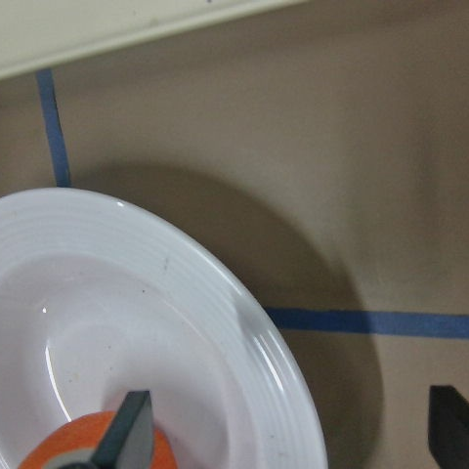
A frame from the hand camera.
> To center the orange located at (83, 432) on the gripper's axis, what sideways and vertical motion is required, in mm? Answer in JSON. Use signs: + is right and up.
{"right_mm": -88, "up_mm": -35}
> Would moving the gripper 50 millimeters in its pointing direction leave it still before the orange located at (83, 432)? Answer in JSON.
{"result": false}
